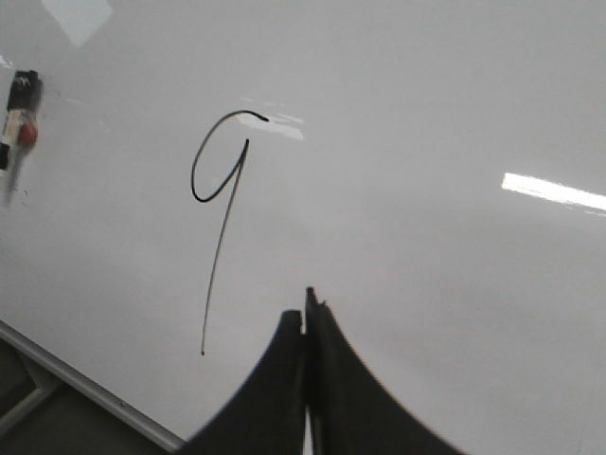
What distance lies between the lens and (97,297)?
48.4cm

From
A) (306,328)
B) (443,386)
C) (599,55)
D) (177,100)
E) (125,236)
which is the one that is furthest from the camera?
(125,236)

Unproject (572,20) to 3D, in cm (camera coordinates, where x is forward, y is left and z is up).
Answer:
(29.5, -17.1, 12.3)

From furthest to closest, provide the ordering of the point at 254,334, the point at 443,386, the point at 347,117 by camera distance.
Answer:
1. the point at 254,334
2. the point at 347,117
3. the point at 443,386

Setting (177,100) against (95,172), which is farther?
(95,172)

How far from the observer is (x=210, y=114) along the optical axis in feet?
1.383

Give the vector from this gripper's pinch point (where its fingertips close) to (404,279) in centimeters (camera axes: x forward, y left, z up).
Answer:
(22.3, -7.3, -1.4)

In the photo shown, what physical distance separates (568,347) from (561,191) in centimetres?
9.7

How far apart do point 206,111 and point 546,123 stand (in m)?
0.273

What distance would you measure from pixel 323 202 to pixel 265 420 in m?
0.306

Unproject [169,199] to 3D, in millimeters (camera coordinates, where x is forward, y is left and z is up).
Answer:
(442, 124, 16)

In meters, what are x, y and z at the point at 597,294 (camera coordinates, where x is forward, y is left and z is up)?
(0.286, -0.180, -0.047)

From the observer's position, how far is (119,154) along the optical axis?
46.9cm

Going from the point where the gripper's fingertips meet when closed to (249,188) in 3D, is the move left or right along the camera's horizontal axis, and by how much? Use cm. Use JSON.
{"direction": "left", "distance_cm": 4.7}

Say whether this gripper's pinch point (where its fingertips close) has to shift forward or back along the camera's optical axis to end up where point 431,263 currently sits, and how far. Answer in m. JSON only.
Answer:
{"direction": "forward", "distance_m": 0.215}

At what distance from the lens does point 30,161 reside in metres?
0.525

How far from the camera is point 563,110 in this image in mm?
296

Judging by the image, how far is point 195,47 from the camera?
1.403ft

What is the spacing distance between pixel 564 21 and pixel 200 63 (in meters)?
0.288

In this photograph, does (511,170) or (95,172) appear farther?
(95,172)

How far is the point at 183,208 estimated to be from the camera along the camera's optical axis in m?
0.435

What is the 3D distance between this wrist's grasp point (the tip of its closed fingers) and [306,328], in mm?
11

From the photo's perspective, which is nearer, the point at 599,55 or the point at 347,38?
the point at 599,55

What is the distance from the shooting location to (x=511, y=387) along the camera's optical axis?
0.306 meters

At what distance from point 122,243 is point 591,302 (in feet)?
1.309

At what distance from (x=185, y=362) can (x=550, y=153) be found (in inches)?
13.57

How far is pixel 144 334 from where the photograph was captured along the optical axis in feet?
1.494
